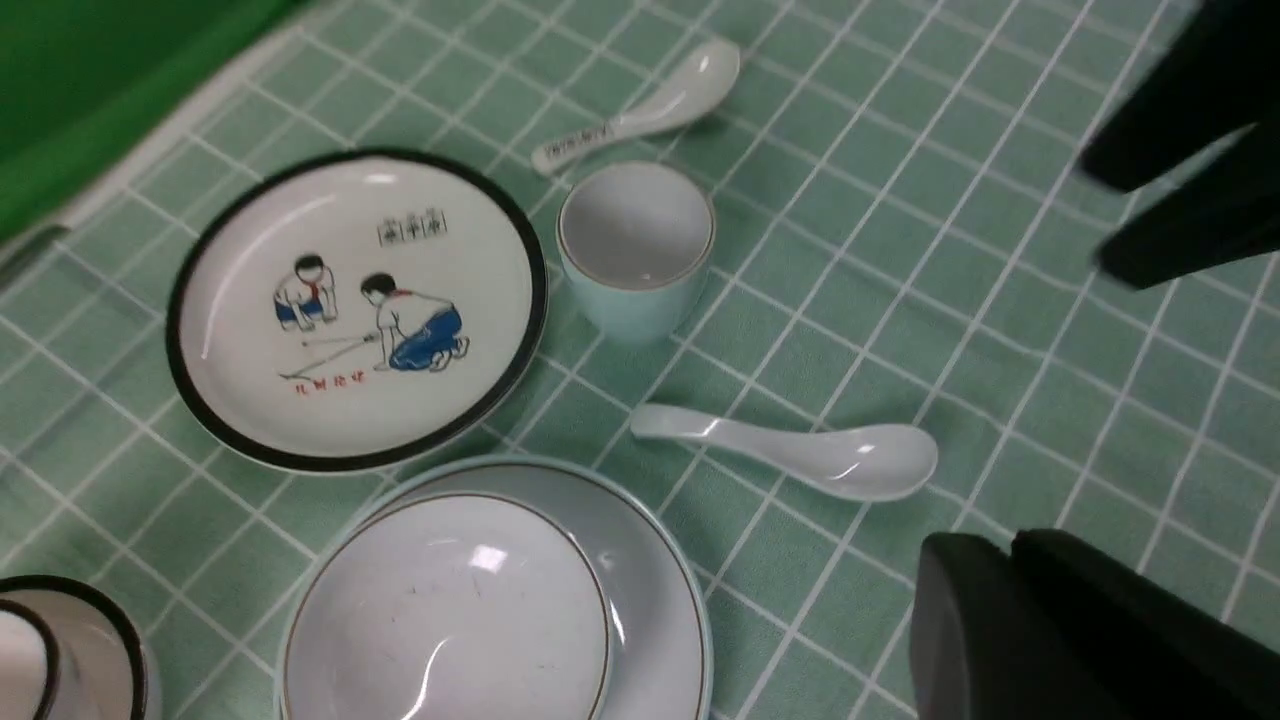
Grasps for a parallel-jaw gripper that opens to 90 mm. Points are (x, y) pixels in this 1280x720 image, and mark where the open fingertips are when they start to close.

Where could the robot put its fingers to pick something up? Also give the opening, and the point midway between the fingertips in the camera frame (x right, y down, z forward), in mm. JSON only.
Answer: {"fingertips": [[545, 261], [727, 260]], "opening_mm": 90, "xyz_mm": [-3, -54, 445]}

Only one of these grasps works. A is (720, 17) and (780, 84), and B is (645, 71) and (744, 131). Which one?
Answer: B

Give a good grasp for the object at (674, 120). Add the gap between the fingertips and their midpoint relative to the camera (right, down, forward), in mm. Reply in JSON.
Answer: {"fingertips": [[670, 52], [713, 144]], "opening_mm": 78, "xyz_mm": [29, -165, 544]}

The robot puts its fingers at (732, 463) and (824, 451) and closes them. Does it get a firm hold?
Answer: No

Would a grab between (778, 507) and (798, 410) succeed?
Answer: Yes

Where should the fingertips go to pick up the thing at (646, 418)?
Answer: [[772, 499], [778, 416]]

